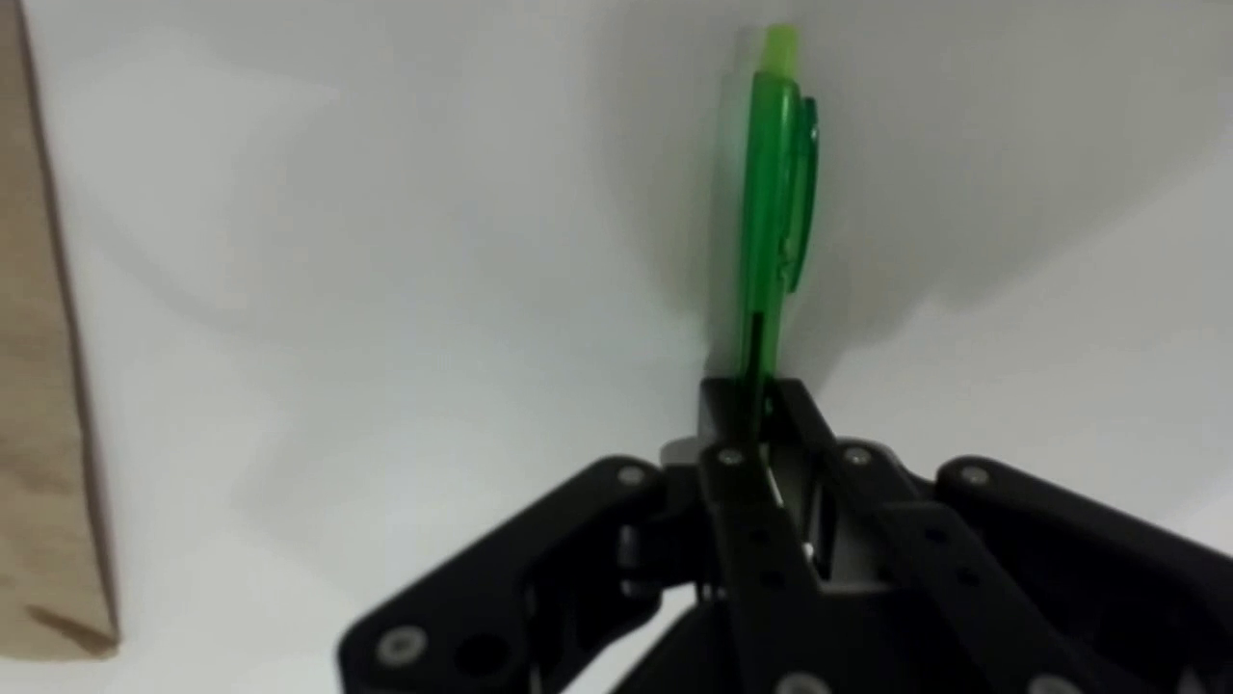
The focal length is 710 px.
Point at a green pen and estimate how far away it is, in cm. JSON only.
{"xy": [781, 150], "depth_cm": 14.2}
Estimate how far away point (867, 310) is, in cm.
16.5
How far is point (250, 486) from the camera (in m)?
0.178
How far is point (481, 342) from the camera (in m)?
0.165
